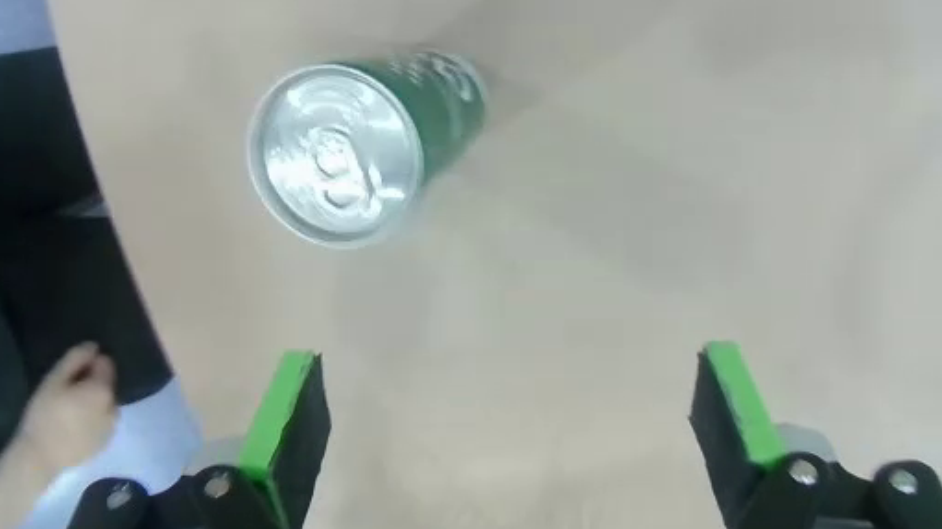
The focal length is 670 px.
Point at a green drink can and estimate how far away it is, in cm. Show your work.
Location: (351, 135)
Edge pixels: (295, 72), (425, 187)
Size in the image = sqrt((425 - 295)^2 + (187 - 72)^2) = 174 px
Physical size ≈ 4.9 cm
Distance = focal length * physical size / size in the image = 670 * 4.9 / 174 = 18.9 cm
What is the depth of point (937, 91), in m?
0.268
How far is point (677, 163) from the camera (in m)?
0.298
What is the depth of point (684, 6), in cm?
28.1
